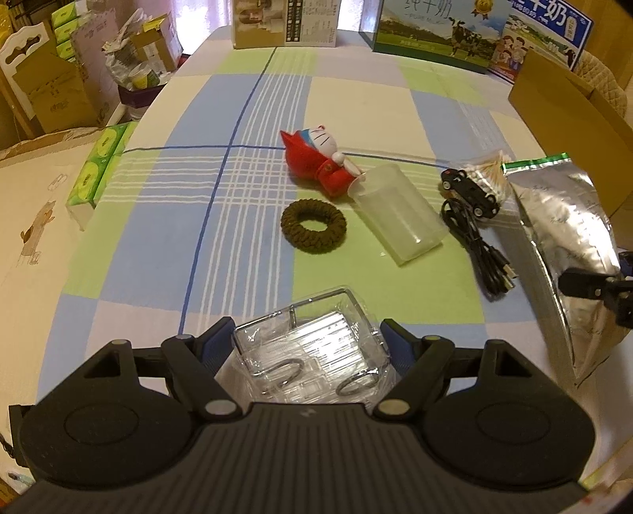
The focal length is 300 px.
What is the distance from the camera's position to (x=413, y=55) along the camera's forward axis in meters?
0.454

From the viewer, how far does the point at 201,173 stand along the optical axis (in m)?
0.258

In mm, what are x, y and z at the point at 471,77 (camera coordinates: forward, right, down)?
(455, 330, -355)

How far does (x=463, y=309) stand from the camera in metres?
0.202

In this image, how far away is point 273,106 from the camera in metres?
0.323

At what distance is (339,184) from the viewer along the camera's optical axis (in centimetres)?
23.1

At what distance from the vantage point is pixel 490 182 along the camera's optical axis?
0.267 m

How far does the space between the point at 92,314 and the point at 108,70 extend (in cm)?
94.4

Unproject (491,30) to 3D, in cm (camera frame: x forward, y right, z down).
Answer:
(38.0, 36.9, -44.9)

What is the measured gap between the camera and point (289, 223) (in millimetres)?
215

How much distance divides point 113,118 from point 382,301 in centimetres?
112.1

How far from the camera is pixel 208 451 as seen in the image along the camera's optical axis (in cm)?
4.5

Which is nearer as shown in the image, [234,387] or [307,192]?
[234,387]

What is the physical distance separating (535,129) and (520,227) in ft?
0.870

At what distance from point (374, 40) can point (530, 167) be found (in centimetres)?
40.5

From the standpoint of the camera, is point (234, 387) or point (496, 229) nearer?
point (234, 387)

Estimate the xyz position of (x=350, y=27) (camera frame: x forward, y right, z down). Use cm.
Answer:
(52.4, 9.6, -51.2)

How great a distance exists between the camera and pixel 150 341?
17.4 cm

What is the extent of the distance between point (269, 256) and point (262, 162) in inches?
4.10

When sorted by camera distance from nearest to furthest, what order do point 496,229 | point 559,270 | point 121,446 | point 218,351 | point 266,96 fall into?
1. point 121,446
2. point 218,351
3. point 559,270
4. point 496,229
5. point 266,96

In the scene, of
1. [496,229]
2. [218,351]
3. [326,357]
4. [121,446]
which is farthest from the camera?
[496,229]

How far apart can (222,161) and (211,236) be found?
8.9cm

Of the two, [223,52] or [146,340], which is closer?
[146,340]
